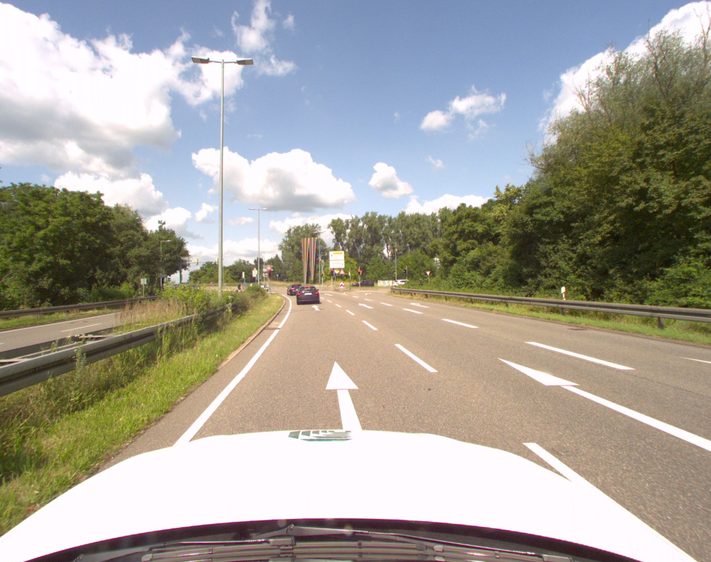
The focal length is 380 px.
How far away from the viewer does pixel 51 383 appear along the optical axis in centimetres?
425

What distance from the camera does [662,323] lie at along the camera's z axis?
11.4m

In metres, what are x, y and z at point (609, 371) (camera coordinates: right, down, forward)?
(4.17, 1.50, 6.93)

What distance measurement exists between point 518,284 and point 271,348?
19.9 m

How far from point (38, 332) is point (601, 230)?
80.1 feet

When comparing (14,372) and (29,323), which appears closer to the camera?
(14,372)

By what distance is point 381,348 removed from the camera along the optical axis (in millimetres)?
8929

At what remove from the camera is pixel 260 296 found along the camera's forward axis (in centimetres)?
2861

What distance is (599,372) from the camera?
6.78 m

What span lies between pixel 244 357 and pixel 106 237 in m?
27.4

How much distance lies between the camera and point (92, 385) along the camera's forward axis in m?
4.77

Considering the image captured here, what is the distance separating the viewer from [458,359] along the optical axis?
779 cm

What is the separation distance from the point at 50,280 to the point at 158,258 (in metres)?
22.0

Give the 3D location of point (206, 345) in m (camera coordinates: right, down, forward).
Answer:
(-3.33, 1.40, 8.14)

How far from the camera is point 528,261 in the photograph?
23975 millimetres

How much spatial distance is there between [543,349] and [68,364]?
29.3 feet

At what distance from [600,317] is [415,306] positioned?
10376 mm

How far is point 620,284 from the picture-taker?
1720 cm

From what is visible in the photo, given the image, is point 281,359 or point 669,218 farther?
point 669,218

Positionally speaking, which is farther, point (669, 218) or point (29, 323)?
point (29, 323)

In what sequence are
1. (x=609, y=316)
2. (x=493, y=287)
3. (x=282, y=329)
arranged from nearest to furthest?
(x=282, y=329) < (x=609, y=316) < (x=493, y=287)

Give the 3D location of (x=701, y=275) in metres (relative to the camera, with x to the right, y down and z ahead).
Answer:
(10.91, -0.18, 13.62)

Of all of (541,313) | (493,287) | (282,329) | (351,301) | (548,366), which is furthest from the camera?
(351,301)
